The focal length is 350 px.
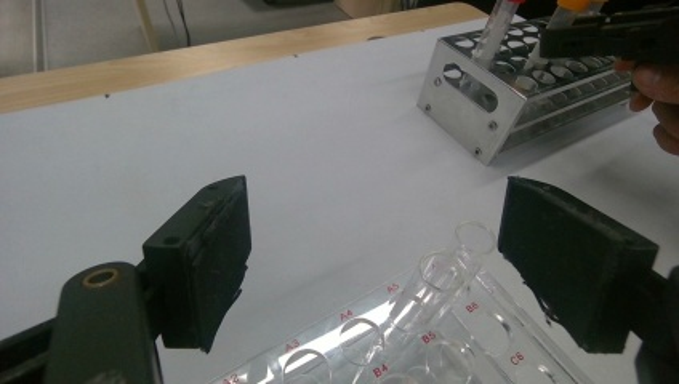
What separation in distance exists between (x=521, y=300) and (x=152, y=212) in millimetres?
260

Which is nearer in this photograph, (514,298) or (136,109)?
(514,298)

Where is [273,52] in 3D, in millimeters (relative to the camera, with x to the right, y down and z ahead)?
(-86, -182, 451)

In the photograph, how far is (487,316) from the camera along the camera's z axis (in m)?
0.146

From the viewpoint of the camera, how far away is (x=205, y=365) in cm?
18.5

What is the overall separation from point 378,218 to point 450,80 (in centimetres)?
15.4

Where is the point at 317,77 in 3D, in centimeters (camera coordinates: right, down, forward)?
(-2.4, -12.7, 38.4)

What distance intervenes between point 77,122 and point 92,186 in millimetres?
83

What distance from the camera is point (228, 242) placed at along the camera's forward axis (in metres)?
0.083

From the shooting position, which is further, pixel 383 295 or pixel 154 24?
pixel 154 24

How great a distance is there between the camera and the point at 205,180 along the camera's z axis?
271 mm

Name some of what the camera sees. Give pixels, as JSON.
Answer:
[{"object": "clear plastic rack", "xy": [481, 356]}]

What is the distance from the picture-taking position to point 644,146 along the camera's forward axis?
358mm

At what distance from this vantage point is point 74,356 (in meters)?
0.047

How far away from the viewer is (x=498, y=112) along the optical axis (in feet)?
0.932

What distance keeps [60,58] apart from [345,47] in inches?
69.18

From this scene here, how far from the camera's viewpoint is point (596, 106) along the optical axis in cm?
35.7

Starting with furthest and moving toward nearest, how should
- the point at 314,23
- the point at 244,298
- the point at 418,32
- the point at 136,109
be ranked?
the point at 314,23
the point at 418,32
the point at 136,109
the point at 244,298
